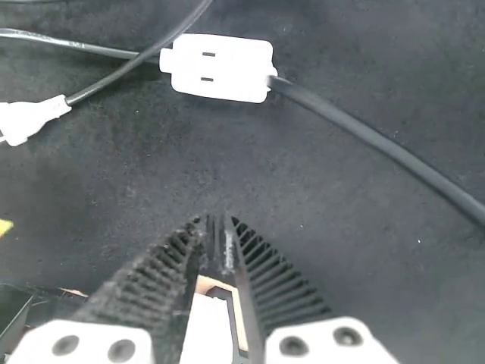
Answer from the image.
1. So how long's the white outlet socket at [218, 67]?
6.1 cm
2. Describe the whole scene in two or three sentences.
The camera looks at a dark, slightly speckled surface with a white outlet block near the top, attached to a thick black cord that runs off to the right. A white plug on a thin dark cord is at the left edge, and a bit of something yellow shows below it. The ridged black fingers of a gripper with white parts come in from the bottom, with some partly hidden objects behind them.
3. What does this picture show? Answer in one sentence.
A robot gripper with dark ridged fingers is above a dark surface where a white outlet block on a black cord and a white plug lie.
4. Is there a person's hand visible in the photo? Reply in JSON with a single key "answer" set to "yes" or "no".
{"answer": "no"}
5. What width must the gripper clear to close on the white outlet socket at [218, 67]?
3.0 cm
